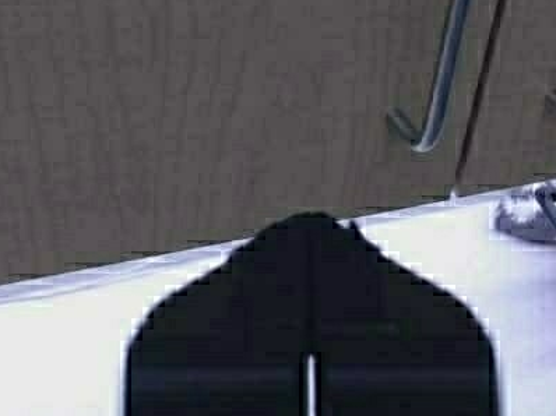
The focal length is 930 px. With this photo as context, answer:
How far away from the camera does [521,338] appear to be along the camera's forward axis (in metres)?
0.804

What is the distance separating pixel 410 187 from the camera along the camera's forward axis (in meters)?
0.404

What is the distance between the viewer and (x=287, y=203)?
0.390 metres

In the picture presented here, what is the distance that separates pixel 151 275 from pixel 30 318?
0.111 metres

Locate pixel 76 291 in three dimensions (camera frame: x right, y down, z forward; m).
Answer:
(-0.177, 0.073, 0.822)

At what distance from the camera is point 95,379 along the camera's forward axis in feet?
2.448

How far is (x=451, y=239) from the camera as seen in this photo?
2.959ft

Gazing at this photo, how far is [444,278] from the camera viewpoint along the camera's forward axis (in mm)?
852

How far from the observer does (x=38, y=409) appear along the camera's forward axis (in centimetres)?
71.9

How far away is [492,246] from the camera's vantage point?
892 mm

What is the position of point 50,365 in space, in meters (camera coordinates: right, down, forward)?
(-0.182, 0.126, 0.754)

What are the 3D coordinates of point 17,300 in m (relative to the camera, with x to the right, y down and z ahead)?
(-0.223, 0.080, 0.808)

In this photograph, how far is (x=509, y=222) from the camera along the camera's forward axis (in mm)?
900
